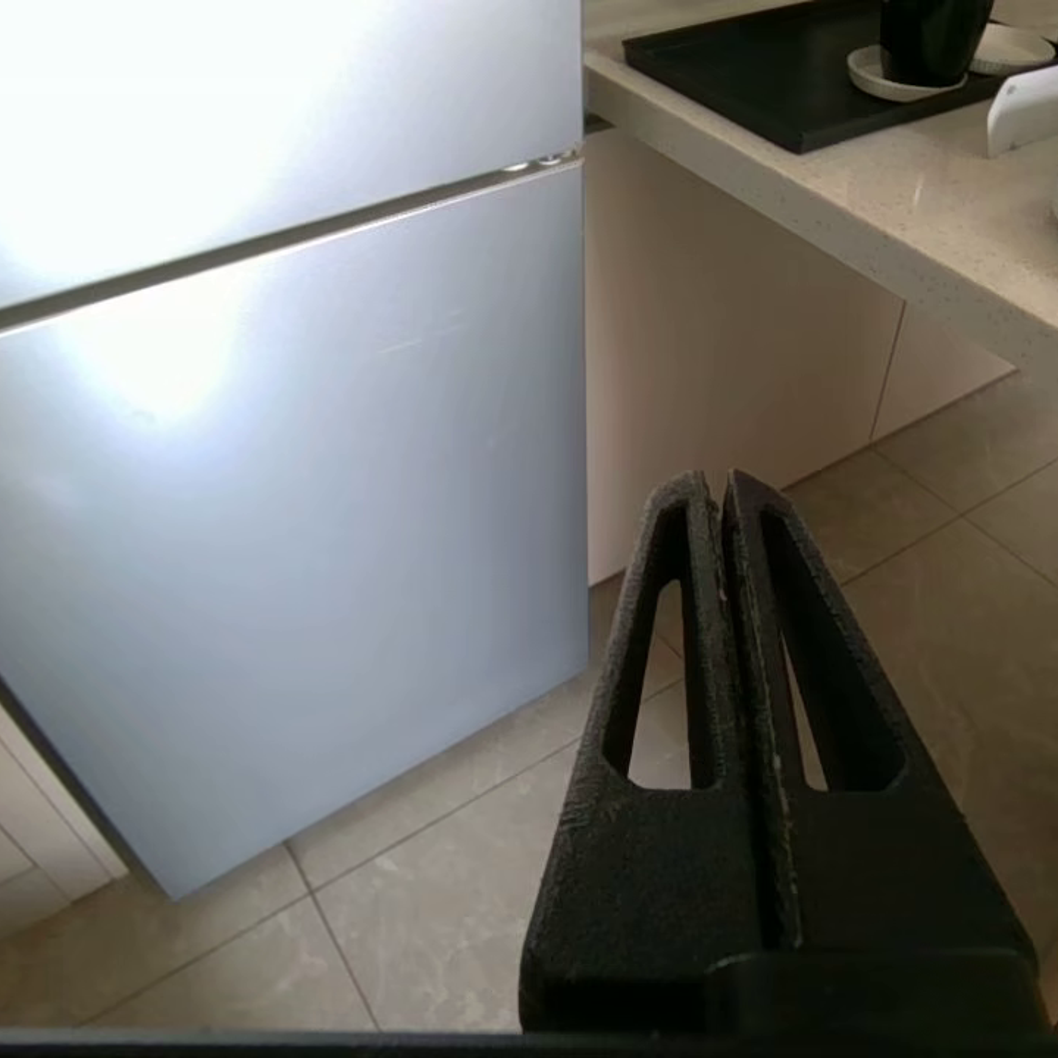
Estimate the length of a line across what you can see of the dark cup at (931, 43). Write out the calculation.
Real span ≈ 7.8 cm
Endpoints: (880, 43), (977, 43)
Apparent span = 977 − 880 = 97 px
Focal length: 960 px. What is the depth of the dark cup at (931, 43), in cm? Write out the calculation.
Depth = focal length × real span / apparent span = 960 × 7.8 / 97 = 77.2 cm
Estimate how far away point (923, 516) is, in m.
1.655
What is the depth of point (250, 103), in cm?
66.8
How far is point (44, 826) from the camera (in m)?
1.056
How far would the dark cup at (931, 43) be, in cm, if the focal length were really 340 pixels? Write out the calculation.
Depth = focal length × real span / apparent span = 340 × 7.8 / 97 = 27.3 cm
